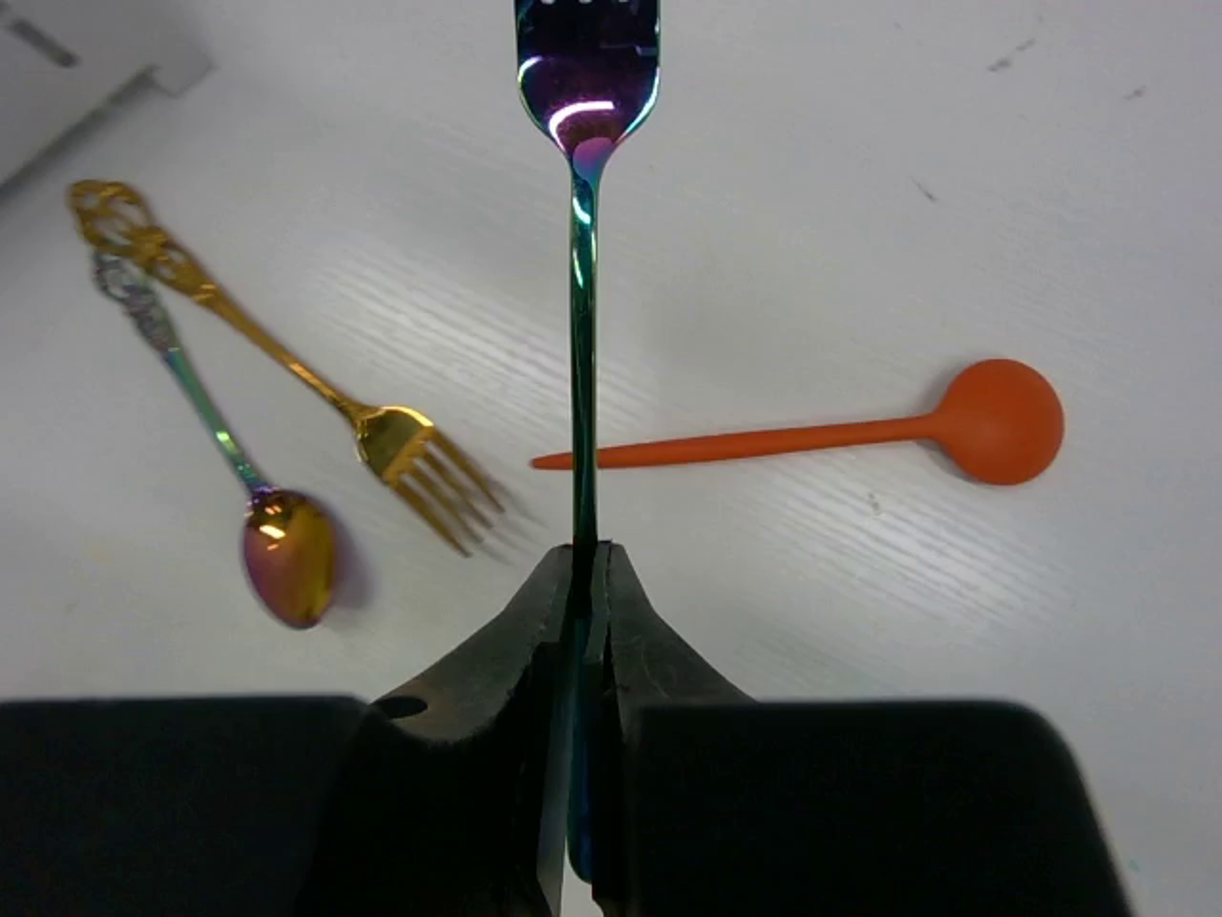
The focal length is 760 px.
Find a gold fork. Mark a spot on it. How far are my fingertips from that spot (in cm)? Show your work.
Where the fingertips would meet: pixel (588, 561), depth ≈ 14.9 cm
Gold fork: pixel (405, 449), depth ≈ 25.6 cm
Forward = object depth - fingertip depth = 25.6 - 14.9 = 10.7 cm
Right of the fingertips ≈ -6.6 cm
Down from the fingertips ≈ -2.4 cm
Total distance = sqrt(forward^2 + right^2 + down^2) = sqrt(10.7^2 + (-6.6)^2 + (-2.4)^2) = 12.8 cm
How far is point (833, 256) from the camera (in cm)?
24.8
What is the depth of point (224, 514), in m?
0.27
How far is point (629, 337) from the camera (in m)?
0.25
